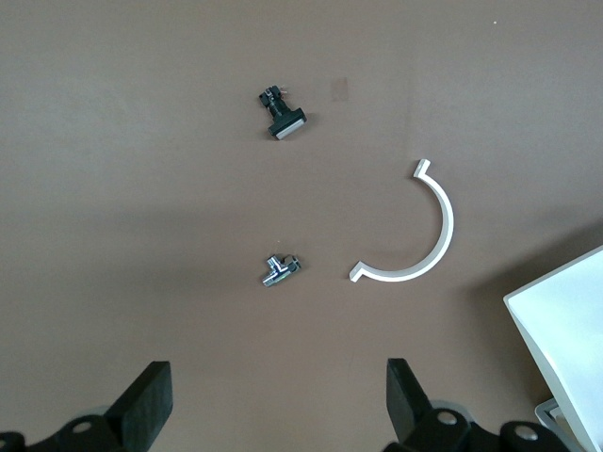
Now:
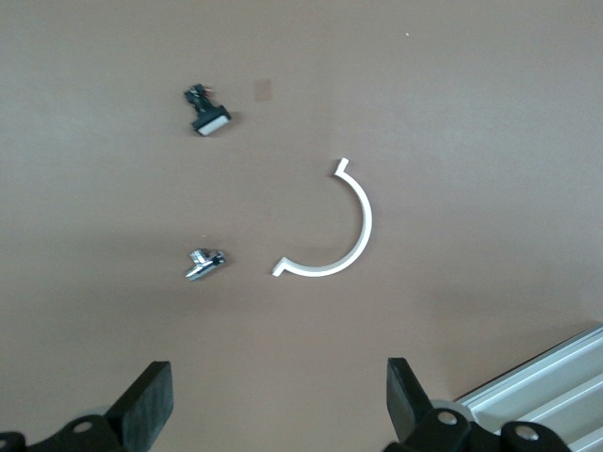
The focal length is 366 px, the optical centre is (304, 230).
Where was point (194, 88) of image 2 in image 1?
[269, 90]
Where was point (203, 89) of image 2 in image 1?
[278, 91]
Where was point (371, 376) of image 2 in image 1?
[448, 380]
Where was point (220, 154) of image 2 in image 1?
[294, 158]
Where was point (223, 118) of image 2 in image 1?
[300, 121]
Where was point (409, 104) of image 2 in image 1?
[494, 99]
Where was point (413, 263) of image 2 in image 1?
[494, 266]
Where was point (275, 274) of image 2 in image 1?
[353, 279]
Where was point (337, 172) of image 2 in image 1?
[417, 174]
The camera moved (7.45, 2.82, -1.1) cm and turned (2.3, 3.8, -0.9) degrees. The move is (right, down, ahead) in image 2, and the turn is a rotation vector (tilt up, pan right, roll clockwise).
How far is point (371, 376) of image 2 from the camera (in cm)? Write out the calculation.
Match in image 1: (448, 380)
Lens distortion: small
With the camera's turn undone = (448, 380) rotated by (-2.3, -3.8, 0.9) degrees = (420, 396)
Parallax in x = 420 - 371 = 49 px
Pixels from centre = 420 - 304 = 116 px
Depth = (focal length * move right - pixels from centre * move ahead) / parallax = (366 * 7.45 - 116 * (-1.1)) / 49 = (2726.7 - (-127.6)) / 49 = 2854.3 / 49 = 58.3 cm
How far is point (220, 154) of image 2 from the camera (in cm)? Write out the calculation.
Match in image 1: (294, 158)
Lens distortion: small
With the camera's turn undone = (294, 158) rotated by (-2.3, -3.8, 0.9) degrees = (271, 173)
Parallax in x = 271 - 220 = 51 px
Pixels from centre = 271 - 304 = -33 px
Depth = (focal length * move right - pixels from centre * move ahead) / parallax = (366 * 7.45 - (-33) * (-1.1)) / 51 = (2726.7 - 36.3) / 51 = 2690.4 / 51 = 52.8 cm
